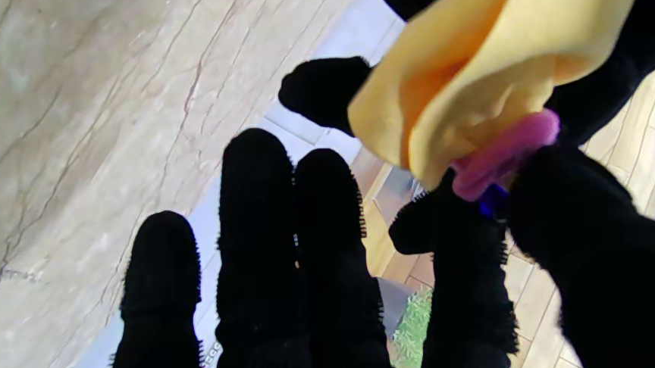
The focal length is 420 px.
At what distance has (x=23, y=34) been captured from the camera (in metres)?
0.156

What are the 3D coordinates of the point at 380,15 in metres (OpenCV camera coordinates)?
(0.068, -0.216, 0.543)

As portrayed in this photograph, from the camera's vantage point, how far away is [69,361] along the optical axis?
13.95 inches

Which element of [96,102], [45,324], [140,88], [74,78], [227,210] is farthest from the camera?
[45,324]

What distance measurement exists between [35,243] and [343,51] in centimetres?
39.7

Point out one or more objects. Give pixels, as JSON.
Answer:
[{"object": "small pink band", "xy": [504, 152]}]

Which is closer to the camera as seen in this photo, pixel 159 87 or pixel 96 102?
pixel 96 102

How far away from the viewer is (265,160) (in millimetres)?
95

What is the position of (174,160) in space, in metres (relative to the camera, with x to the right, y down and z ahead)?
(-0.119, -0.018, 0.328)

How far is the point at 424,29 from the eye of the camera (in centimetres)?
7.3

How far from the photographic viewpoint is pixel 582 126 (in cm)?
11.4

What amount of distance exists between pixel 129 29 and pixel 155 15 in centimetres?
1.8

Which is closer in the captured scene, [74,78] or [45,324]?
[74,78]

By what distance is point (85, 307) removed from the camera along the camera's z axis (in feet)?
1.075

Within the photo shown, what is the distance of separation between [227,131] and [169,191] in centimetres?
8.3

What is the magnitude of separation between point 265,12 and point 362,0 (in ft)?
0.852

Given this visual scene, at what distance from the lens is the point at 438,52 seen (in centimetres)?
7.1

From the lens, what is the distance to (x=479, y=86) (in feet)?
0.243
